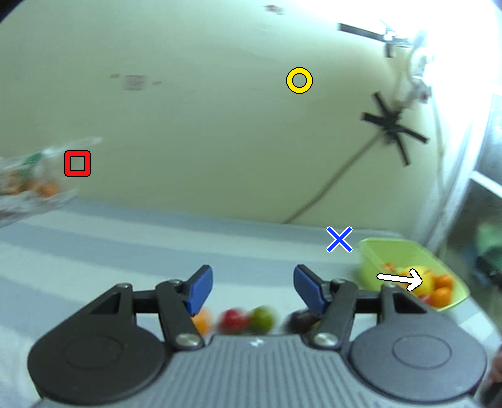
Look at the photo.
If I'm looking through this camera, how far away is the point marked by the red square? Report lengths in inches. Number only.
12.6

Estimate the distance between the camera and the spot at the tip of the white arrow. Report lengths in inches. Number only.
10.0

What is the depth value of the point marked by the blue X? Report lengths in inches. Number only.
18.4

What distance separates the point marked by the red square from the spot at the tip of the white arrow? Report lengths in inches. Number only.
22.8

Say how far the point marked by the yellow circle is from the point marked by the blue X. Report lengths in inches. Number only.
12.6

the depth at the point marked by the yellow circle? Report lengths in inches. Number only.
13.7

